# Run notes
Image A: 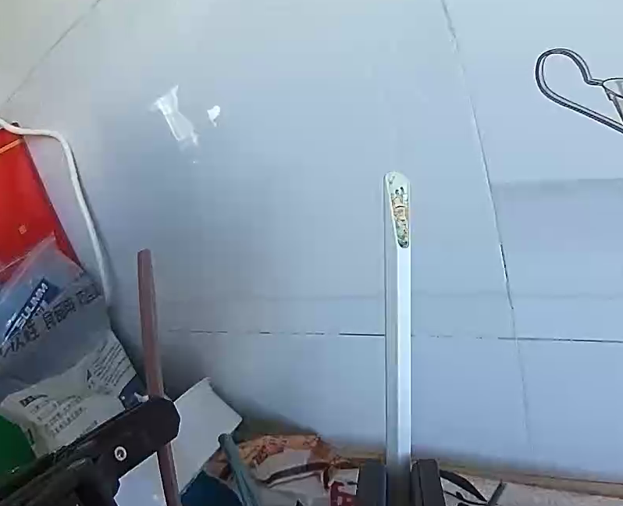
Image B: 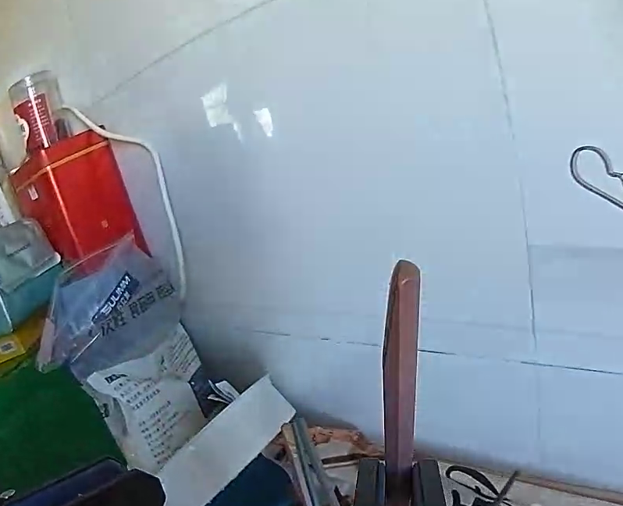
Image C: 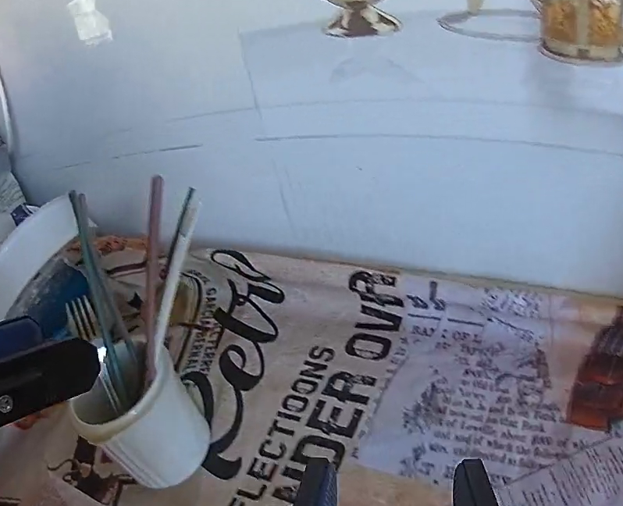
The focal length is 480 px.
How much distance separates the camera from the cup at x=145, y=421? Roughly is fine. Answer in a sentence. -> In this image, the depth of the cup at x=145, y=421 is roughly 303 mm.
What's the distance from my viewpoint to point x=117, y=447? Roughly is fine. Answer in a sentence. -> Measured from the camera, point x=117, y=447 is 304 mm away.
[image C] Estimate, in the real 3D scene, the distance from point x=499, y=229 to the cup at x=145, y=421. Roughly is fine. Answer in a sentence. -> The distance separating point x=499, y=229 and the cup at x=145, y=421 is roughly 298 mm.
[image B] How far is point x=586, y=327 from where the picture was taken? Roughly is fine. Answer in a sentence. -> The camera sees point x=586, y=327 at a depth of 280 mm.
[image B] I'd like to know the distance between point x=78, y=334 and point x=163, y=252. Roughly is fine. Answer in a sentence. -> The actual distance between point x=78, y=334 and point x=163, y=252 is close to 162 mm.
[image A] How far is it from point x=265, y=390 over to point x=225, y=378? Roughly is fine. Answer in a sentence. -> Taking depth into account, point x=265, y=390 and point x=225, y=378 are 48 mm apart.
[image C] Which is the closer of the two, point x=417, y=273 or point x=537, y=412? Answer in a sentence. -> For point x=417, y=273 versus point x=537, y=412, closer to the camera is point x=537, y=412.
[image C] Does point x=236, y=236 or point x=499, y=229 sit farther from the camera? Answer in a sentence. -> From the camera's viewpoint, the farther of point x=236, y=236 and point x=499, y=229 is point x=236, y=236.
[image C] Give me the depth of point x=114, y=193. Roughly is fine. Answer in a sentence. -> The range from the camera to point x=114, y=193 is 531 mm.
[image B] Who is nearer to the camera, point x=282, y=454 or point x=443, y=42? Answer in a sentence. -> The nearer to the camera, of point x=282, y=454 and point x=443, y=42, is point x=443, y=42.
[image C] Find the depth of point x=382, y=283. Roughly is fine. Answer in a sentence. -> Along the camera's viewing axis, point x=382, y=283 is 398 mm out.
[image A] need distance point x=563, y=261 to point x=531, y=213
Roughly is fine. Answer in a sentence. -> distance from point x=563, y=261 to point x=531, y=213 is roughly 31 mm
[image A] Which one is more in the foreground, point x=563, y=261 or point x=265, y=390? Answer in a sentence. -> Of point x=265, y=390 and point x=563, y=261, the one nearer the lens is point x=563, y=261.
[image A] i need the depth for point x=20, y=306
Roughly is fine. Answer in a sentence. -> The camera depth at point x=20, y=306 is 356 mm.
